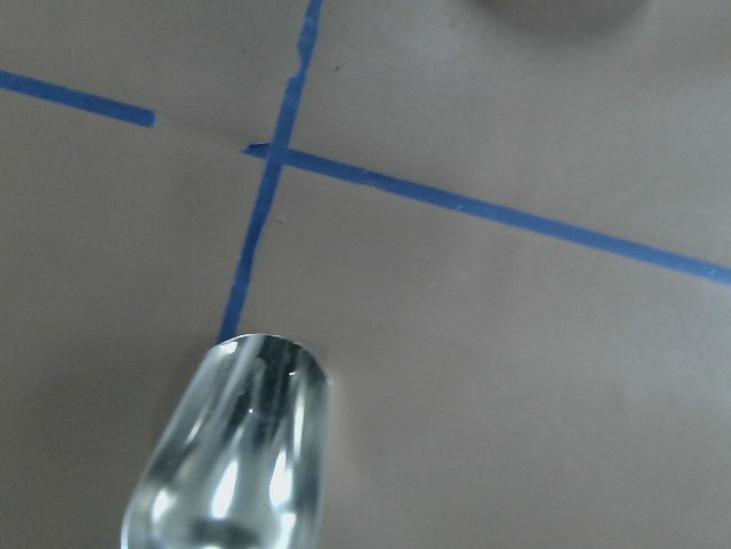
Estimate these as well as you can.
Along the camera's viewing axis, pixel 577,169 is 12.9 inches out.
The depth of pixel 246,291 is 12.3 inches.
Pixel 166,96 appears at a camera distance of 12.1 inches.
